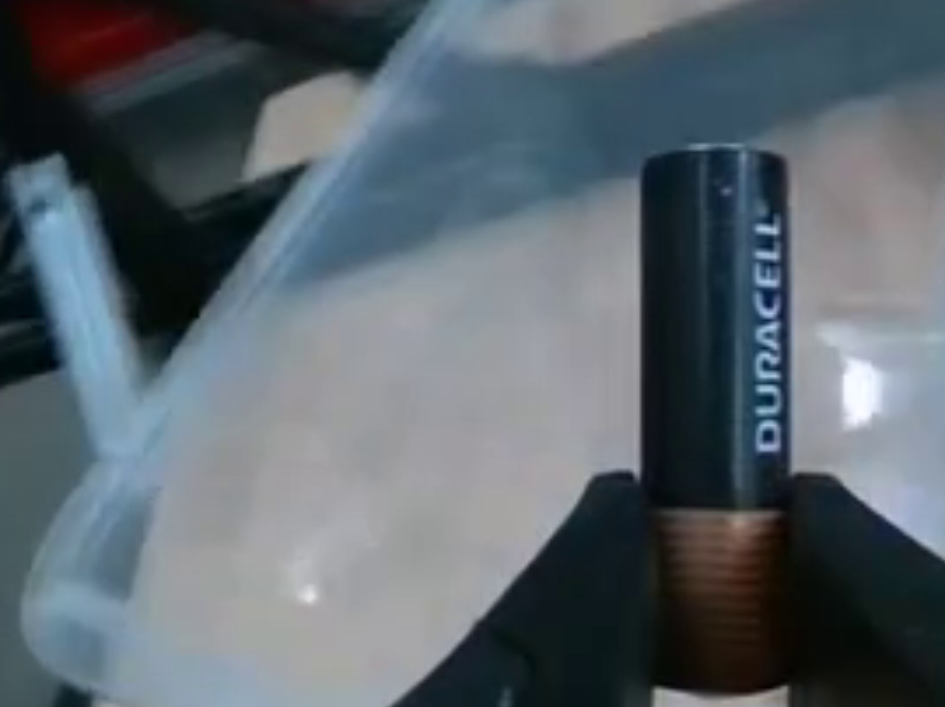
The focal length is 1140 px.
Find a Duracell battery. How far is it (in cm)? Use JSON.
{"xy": [712, 190], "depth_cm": 10.4}
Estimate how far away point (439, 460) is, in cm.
43.9
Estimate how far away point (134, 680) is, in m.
0.23
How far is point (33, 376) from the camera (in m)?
0.61
